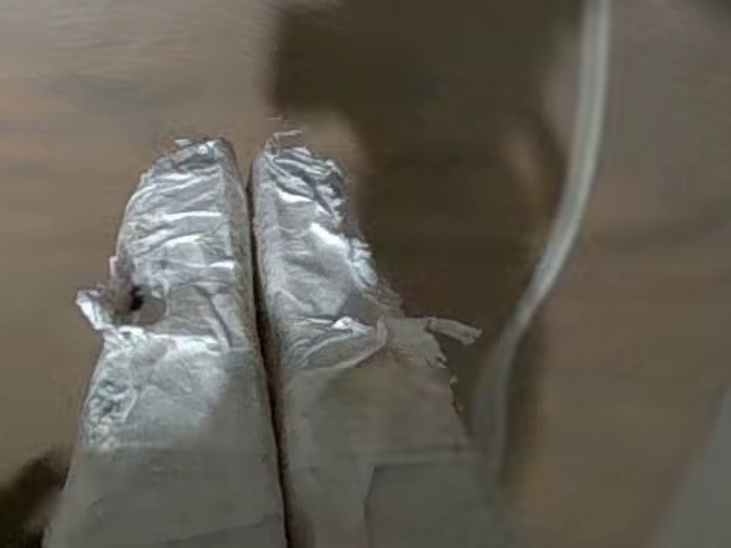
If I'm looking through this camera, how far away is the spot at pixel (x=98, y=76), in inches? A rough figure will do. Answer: 20 inches.
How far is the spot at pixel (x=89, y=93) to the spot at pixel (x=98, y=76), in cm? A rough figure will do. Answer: 1 centimetre.
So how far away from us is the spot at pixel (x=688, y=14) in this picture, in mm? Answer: 553 millimetres.
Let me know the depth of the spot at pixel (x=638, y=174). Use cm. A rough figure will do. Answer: 58 centimetres.
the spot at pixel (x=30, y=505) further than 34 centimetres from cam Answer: Yes.
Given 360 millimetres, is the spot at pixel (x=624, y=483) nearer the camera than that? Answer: No.
